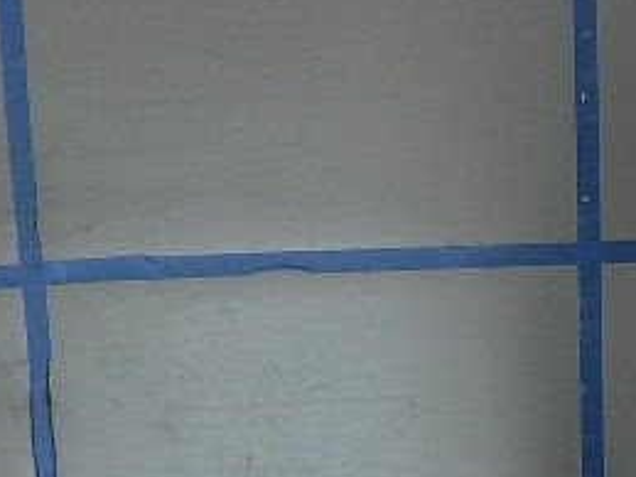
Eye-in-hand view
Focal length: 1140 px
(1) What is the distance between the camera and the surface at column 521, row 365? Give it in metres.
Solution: 0.490 metres
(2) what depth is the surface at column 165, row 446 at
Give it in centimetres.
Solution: 51.1 centimetres
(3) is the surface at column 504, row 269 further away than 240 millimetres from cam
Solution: yes
